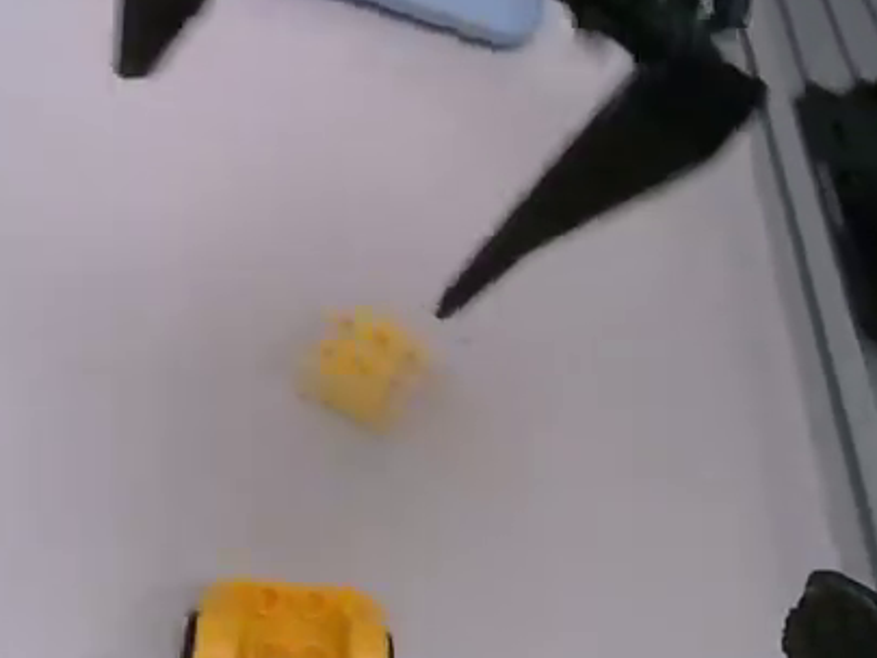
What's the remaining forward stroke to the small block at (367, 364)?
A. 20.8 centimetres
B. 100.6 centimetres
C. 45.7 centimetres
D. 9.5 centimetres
A
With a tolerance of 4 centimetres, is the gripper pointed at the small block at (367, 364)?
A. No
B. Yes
A
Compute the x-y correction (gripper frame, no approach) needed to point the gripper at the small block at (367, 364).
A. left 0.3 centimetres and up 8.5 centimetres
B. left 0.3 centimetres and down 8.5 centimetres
B
